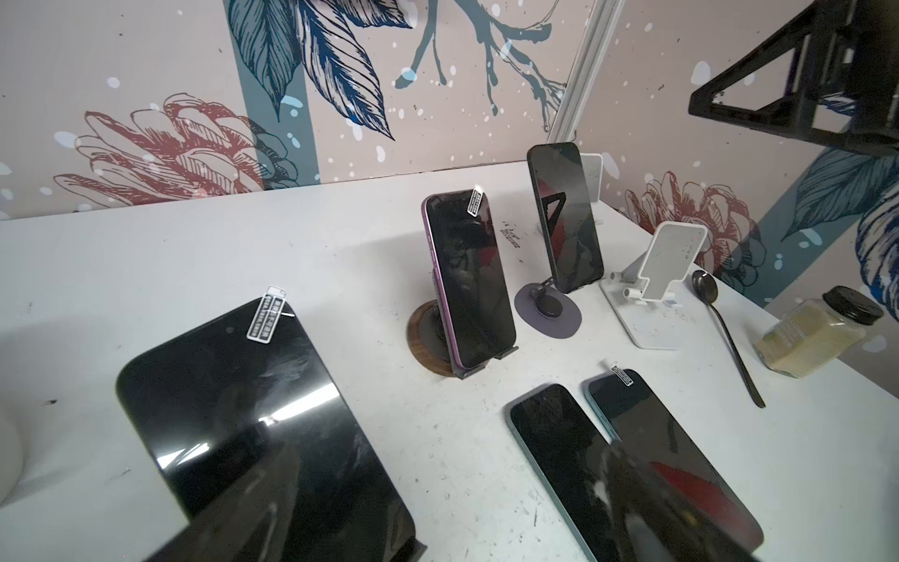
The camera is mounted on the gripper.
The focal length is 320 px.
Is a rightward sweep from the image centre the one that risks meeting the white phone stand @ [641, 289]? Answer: yes
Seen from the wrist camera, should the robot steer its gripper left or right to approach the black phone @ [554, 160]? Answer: right
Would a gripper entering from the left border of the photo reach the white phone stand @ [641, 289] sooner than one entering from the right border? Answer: no
